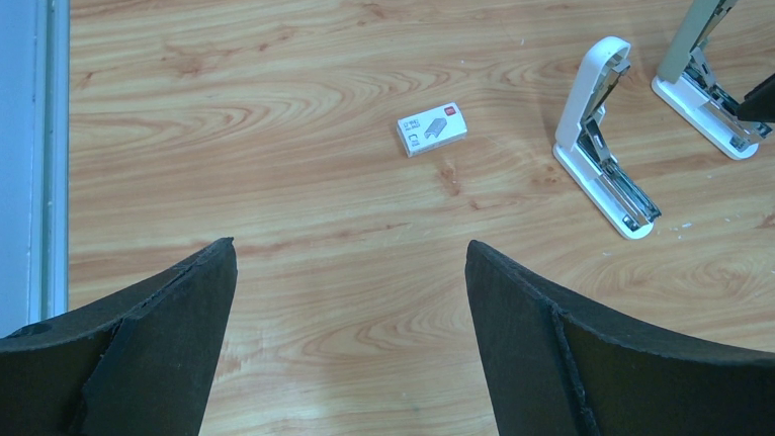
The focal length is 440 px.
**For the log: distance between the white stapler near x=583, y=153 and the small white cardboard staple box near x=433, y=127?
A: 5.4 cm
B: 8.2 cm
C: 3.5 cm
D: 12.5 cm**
D

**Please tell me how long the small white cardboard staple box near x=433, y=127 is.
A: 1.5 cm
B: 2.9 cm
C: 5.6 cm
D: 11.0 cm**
C

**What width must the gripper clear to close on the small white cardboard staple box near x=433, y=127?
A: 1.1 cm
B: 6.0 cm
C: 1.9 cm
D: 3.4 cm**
D

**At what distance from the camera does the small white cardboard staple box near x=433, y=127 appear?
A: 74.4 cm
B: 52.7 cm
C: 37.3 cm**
C

